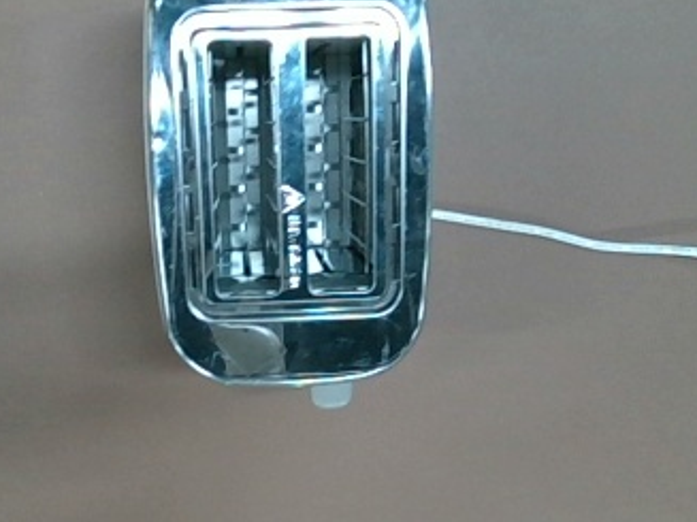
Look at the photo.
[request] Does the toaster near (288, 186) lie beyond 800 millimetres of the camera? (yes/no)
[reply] no
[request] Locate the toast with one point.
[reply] no toast in view
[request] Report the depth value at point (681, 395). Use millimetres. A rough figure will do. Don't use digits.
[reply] seven hundred one millimetres
